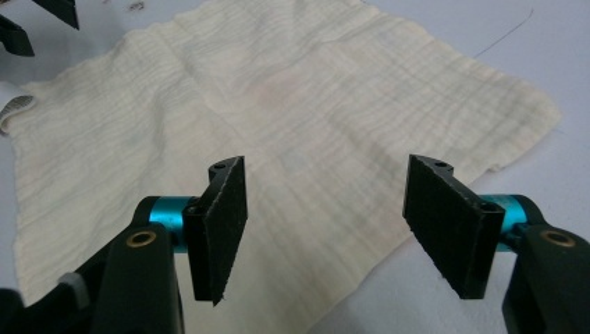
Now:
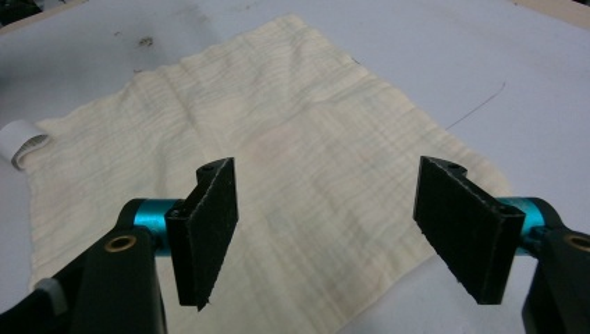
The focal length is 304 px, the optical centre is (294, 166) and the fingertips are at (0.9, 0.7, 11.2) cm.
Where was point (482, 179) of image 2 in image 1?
[521, 99]
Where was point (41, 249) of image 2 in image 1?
[26, 209]
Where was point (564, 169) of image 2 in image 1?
out of view
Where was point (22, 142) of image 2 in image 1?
[5, 104]
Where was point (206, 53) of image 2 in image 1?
[202, 9]
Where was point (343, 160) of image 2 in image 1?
[360, 95]
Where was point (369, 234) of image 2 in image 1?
[400, 163]
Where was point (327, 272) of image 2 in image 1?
[354, 209]
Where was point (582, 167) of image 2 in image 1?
out of view
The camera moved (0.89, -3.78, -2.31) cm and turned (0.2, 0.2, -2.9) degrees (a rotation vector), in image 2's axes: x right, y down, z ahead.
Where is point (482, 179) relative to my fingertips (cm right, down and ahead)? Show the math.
Same point in image 1: (521, 99)
Lens distortion: small
Without the rotation = (521, 99) rotated by (-0.2, -0.2, 2.9) degrees = (522, 112)
Parallax in y = 112 - 179 = -67 px
Pixels from centre = 112 - 166 = -54 px
Depth = (focal length * move down - pixels from centre * move ahead) / parallax = (304 * (-3.78) - (-54) * (-2.31)) / (-67) = (-1149.12 - 124.74) / (-67) = -1273.86 / (-67) = 19.0 cm
Right of the camera = (x - centre x) * depth / focal length = (482 - 294) * 19.0 / 304 = 11.8 cm
Down from the camera = (y - centre y) * depth / focal length = (179 - 166) * 19.0 / 304 = 0.8 cm
Offset = (right, down, depth) - fingertips = (11.8, 0.8, 19.0) - (0.9, 0.7, 11.2) = (10.9, 0.1, 7.8) cm
Would the fingertips close on that exact spot? no
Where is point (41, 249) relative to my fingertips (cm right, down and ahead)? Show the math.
Same point in image 1: (26, 209)
Lens distortion: small
Without the rotation = (26, 209) rotated by (-0.2, -0.2, 2.9) degrees = (22, 197)
Parallax in y = 197 - 249 = -52 px
Pixels from centre = 197 - 166 = 31 px
Depth = (focal length * move down - pixels from centre * move ahead) / parallax = (304 * (-3.78) - 31 * (-2.31)) / (-52) = (-1149.12 - (-71.61)) / (-52) = -1077.51 / (-52) = 20.7 cm
Right of the camera: about -17.5 cm
Down from the camera: about 5.8 cm
Offset = (right, down, depth) - fingertips = (-17.5, 5.8, 20.7) - (0.9, 0.7, 11.2) = (-18.4, 5.1, 9.5) cm
Would the fingertips close on that exact spot? no
